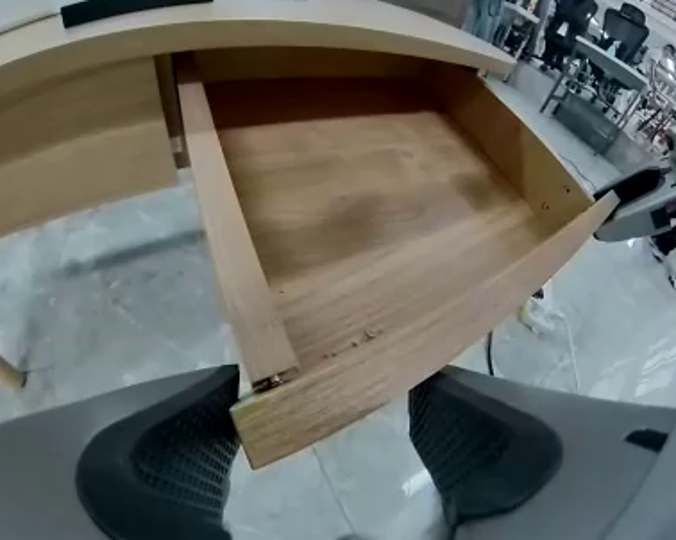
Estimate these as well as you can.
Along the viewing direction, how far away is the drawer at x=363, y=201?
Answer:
Roughly 158 millimetres.
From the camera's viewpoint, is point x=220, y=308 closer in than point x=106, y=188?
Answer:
No.
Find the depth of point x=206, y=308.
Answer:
Roughly 461 millimetres.
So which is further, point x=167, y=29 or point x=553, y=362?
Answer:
Point x=553, y=362.
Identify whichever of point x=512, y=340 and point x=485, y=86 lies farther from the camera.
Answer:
Point x=512, y=340.
